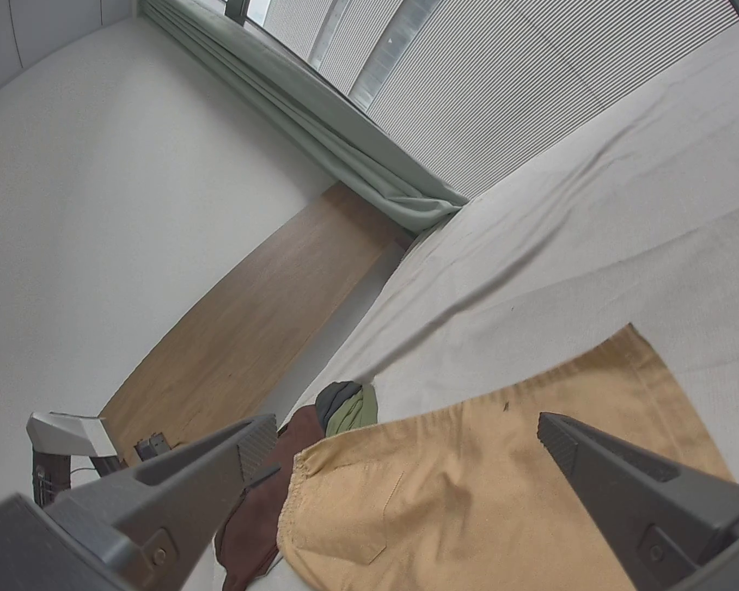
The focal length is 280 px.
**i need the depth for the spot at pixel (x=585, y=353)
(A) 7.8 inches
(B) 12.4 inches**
A

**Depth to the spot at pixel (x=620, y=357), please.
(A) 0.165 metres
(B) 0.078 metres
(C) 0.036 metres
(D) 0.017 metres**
A

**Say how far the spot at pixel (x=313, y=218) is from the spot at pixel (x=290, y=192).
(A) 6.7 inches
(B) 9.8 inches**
A

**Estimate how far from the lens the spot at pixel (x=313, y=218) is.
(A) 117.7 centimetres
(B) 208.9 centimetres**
A

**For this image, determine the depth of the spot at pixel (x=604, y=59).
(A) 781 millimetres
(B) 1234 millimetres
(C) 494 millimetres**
C

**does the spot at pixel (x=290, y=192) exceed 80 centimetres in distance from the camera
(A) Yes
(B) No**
A

